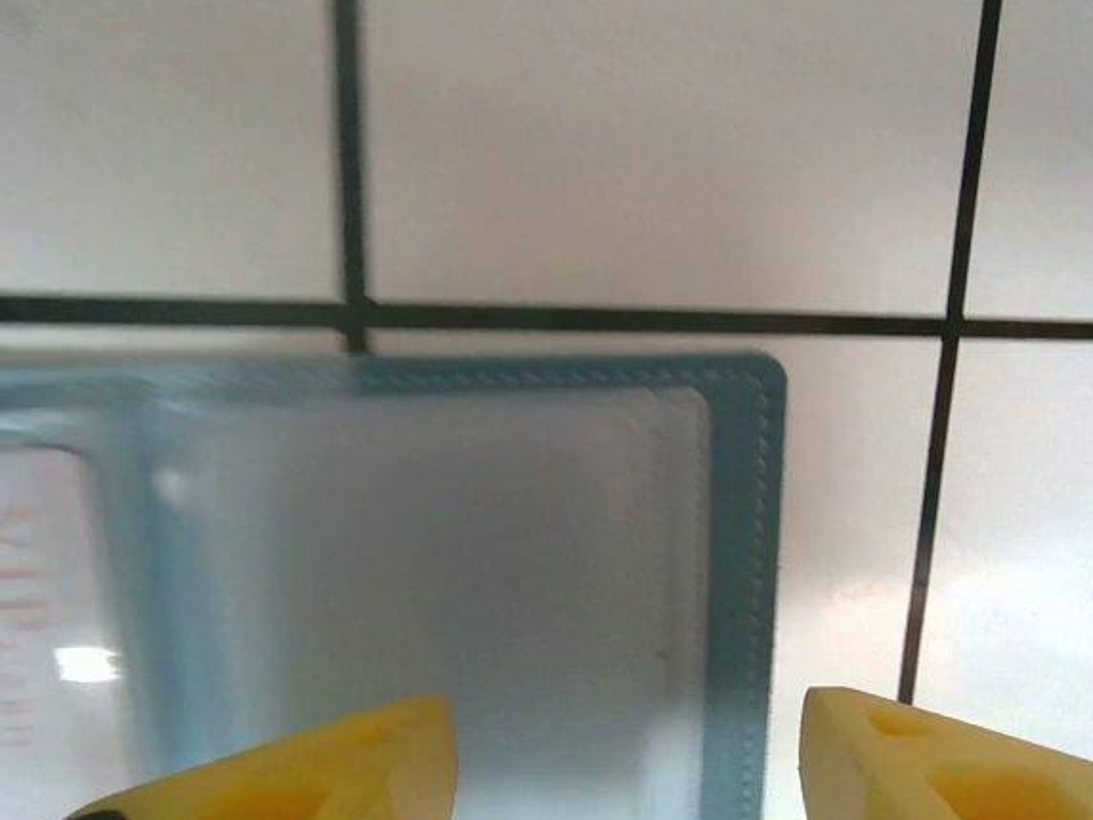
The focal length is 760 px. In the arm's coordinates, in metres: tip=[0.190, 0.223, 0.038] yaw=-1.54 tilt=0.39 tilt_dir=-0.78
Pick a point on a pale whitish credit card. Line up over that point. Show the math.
Pale whitish credit card: at (65, 744)
Going straight down, the gripper lands at: (571, 636)
Offset right in the picture ≈ -0.070 m
Offset up in the picture ≈ -0.003 m
Picture right, in the arm's axes = (cos(yaw), sin(yaw)) = (cos(-1.54), sin(-1.54)) = (0.031, -1.000)
Picture up, in the arm's axes = (-sin(yaw), cos(yaw)) = (1.000, 0.031)
Move = offset right * picture right + offset up * picture up = -0.070 * (0.031, -1.000) + (-0.003) * (1.000, 0.031) = (-0.005, 0.070) m
New position = tip + move = (0.190, 0.223) + (-0.005, 0.070) = (0.185, 0.293) m
Length of the move = sqrt((-0.005)^2 + 0.070^2) = 0.070 m
Lined up before moving (within 0.02 m)? 0.070 >= 0.02, so no
